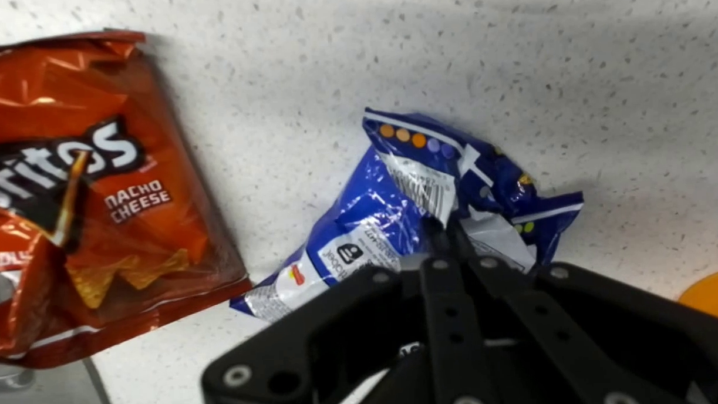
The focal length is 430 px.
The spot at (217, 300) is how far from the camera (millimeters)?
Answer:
233 millimeters.
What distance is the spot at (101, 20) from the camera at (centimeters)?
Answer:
16.3 centimeters.
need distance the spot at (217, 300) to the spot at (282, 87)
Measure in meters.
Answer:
0.123 meters.
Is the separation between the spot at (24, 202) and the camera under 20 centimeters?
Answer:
Yep.
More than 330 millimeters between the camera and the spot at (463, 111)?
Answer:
Nope.
